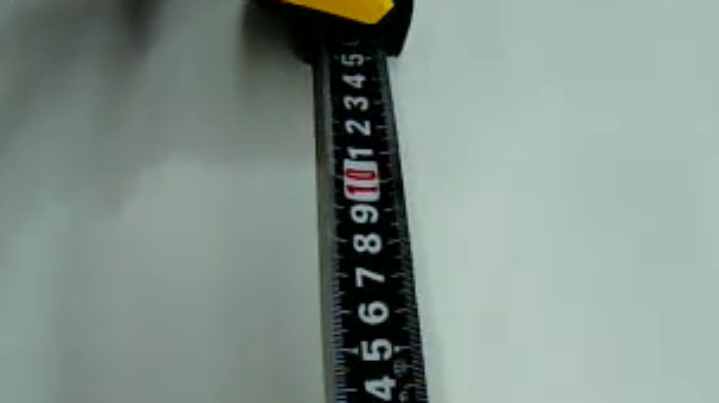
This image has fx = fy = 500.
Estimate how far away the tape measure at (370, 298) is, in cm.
12.6
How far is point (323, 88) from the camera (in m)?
0.14
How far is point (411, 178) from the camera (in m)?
0.17
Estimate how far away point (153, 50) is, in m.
0.19
